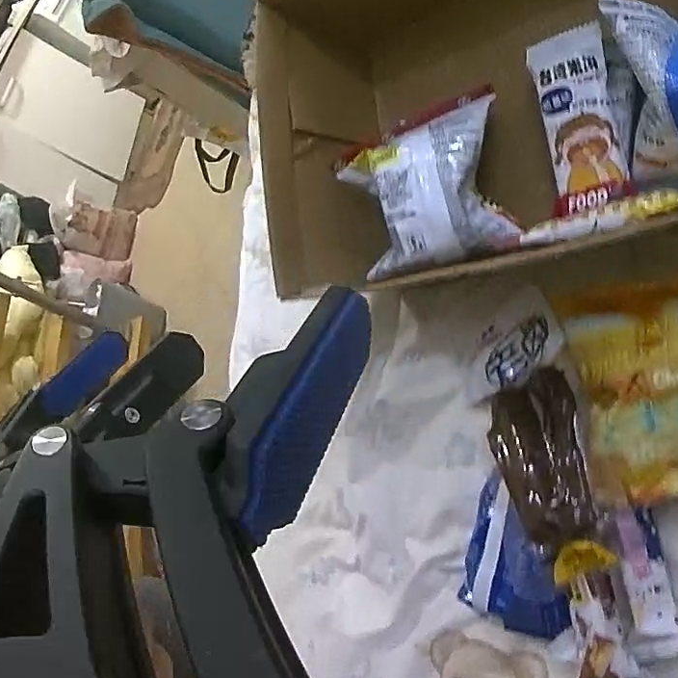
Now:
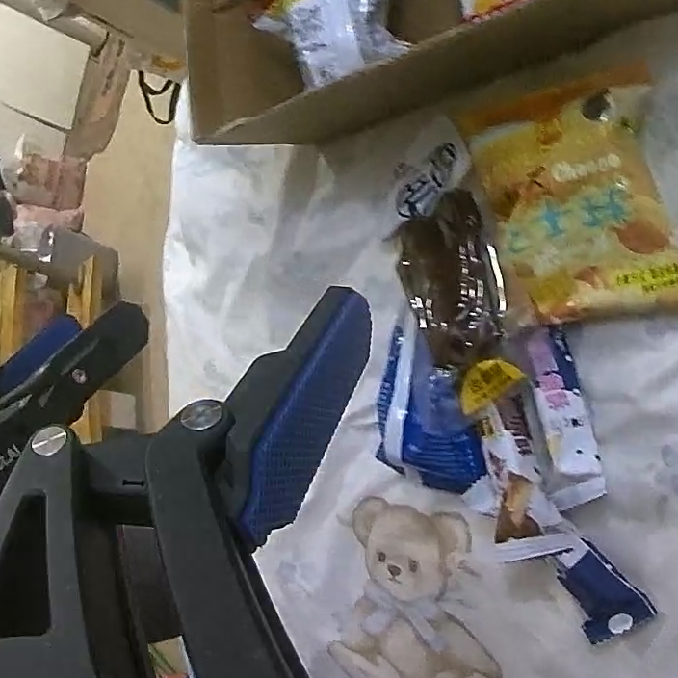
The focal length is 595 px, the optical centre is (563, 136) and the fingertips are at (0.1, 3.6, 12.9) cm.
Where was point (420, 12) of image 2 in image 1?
[509, 170]
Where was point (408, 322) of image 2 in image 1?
[500, 488]
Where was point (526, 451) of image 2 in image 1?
[610, 614]
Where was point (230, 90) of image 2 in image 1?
[312, 244]
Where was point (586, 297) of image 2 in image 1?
[676, 484]
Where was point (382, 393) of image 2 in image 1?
[472, 548]
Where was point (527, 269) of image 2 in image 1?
[621, 457]
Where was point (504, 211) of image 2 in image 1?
[600, 401]
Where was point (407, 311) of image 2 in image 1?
[499, 479]
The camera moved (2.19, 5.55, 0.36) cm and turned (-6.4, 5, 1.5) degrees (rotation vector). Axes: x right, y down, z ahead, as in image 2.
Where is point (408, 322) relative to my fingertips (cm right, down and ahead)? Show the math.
In image 1: (500, 488)
Lens distortion: too large to triangulate
Estimated depth ≈ 25.0 cm
Right of the camera ≈ -6.9 cm
Down from the camera ≈ 8.3 cm
Offset = (right, down, depth) - fingertips = (-6.9, 8.3, 25.0) - (0.1, 3.6, 12.9) = (-7.0, 4.7, 12.1) cm
Would closing now pinch that exact spot? no
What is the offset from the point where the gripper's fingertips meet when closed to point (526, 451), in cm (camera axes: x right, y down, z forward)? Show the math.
In image 1: (610, 614)
Lens distortion: too large to triangulate
Estimated depth ≈ 20.6 cm
Right of the camera ≈ -1.4 cm
Down from the camera ≈ 12.2 cm
Offset = (right, down, depth) - fingertips = (-1.4, 12.2, 20.6) - (0.1, 3.6, 12.9) = (-1.5, 8.6, 7.7) cm
Would closing now pinch that exact spot? no
